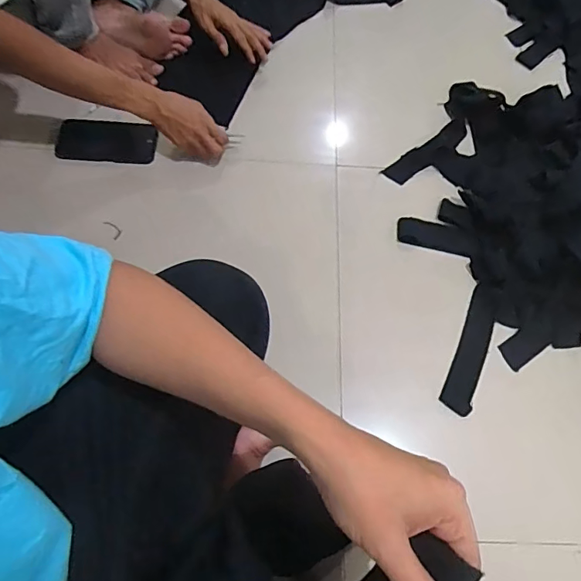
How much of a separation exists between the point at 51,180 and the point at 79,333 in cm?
51.6

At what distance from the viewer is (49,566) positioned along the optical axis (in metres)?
0.366

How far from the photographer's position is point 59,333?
0.347 m

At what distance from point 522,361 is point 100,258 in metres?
0.626

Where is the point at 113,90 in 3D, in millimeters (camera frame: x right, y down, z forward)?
(-262, -296, 697)

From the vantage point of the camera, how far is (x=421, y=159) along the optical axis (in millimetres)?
860

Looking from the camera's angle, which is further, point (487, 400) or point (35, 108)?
point (35, 108)

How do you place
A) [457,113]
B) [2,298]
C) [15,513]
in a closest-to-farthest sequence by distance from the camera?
[2,298] < [15,513] < [457,113]

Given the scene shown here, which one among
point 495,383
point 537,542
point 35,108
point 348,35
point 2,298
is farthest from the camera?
point 348,35

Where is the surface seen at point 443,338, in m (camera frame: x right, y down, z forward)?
(0.234, 0.073, 0.724)

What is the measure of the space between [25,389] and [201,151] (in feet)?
1.809

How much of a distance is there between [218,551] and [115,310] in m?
0.272

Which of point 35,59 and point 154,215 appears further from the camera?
point 154,215

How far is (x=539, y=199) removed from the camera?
77.4cm

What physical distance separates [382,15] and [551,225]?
634 millimetres

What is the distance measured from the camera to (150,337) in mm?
376

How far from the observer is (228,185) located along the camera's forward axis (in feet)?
2.575

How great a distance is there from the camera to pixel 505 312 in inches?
29.54

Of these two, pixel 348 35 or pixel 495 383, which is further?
pixel 348 35

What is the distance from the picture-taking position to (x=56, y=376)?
0.368 meters

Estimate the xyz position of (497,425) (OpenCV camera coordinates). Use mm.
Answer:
(299, 195, 683)

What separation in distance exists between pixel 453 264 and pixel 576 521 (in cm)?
40.1

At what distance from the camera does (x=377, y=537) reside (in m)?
0.305
